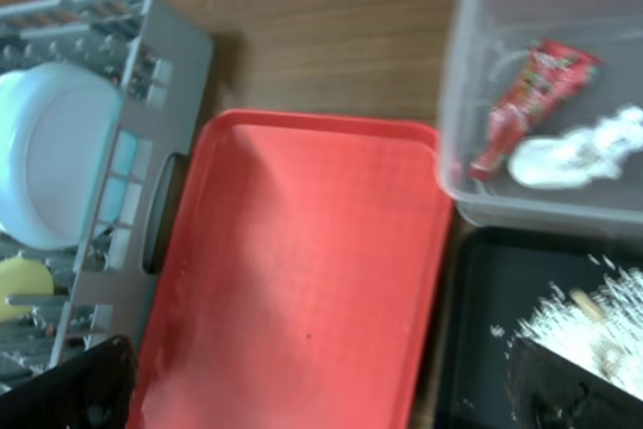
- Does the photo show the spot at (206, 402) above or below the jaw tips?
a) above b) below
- b
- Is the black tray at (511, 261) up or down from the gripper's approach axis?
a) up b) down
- b
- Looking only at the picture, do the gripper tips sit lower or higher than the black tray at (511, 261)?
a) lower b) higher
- a
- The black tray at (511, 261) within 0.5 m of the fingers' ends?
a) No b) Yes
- b
